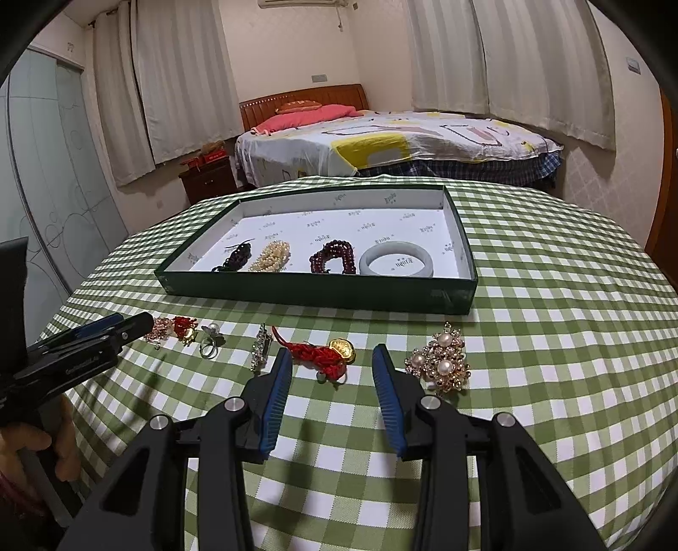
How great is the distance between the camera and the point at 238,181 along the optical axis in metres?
2.31

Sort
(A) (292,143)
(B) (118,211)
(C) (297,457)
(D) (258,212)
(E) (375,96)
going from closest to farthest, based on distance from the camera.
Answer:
(C) (297,457)
(D) (258,212)
(A) (292,143)
(B) (118,211)
(E) (375,96)

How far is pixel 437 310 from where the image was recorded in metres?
0.19

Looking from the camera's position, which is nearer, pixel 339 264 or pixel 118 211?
pixel 339 264

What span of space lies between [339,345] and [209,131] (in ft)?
8.42

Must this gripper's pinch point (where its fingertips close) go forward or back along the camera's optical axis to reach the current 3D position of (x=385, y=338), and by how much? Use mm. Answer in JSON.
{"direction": "forward", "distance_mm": 53}

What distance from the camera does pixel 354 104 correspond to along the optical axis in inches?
91.19

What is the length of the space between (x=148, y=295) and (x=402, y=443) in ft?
1.14

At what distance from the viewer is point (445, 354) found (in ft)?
0.47

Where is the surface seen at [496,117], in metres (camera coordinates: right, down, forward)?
(1.096, -1.139, 1.151)

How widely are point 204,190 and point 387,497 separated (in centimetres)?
235.9

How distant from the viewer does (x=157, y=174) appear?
1.92 m

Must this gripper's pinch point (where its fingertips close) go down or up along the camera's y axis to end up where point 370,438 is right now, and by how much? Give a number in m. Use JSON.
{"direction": "down", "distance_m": 0.046}

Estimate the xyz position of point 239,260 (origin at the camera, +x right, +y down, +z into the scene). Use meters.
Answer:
(-0.105, -0.036, 0.288)

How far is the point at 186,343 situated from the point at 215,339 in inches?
1.25

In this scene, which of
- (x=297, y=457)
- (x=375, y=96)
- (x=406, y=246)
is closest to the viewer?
(x=297, y=457)

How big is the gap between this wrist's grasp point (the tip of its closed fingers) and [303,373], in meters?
0.05

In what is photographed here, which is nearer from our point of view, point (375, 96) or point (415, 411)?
point (415, 411)

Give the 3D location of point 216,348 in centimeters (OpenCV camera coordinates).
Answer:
(-9.5, 4.8, 20.0)

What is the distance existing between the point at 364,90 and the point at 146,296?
3.08 metres

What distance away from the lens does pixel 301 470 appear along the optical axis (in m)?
0.12

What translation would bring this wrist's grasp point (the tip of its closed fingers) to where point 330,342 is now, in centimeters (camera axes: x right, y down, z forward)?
(-0.1, 0.0, 5.3)

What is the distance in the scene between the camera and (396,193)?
13.18 inches

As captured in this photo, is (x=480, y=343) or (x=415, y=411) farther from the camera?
(x=480, y=343)

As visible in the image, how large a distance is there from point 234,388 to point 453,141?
0.86m

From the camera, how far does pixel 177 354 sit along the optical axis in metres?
0.20

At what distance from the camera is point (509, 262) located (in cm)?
22.0
